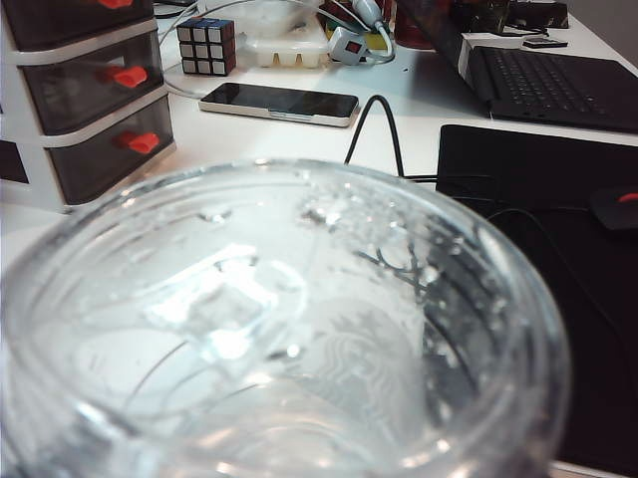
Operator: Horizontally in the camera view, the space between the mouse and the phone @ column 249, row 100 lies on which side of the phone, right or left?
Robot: right
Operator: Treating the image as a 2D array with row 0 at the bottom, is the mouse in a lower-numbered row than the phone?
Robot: yes
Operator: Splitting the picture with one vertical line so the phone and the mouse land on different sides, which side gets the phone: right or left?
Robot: left
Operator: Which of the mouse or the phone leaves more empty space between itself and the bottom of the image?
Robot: the phone
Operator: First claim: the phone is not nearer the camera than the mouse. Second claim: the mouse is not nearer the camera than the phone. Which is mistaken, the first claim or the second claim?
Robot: the second claim
